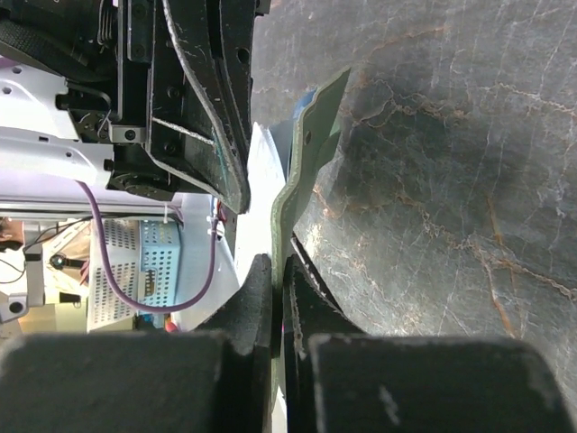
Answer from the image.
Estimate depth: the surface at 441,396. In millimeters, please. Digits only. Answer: 31
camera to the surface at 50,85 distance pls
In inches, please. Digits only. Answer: 11.7
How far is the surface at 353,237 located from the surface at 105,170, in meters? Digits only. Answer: 0.301
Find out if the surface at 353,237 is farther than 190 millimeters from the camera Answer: Yes.
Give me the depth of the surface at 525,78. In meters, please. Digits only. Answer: 0.147
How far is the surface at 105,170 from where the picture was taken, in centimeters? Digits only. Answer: 41.9
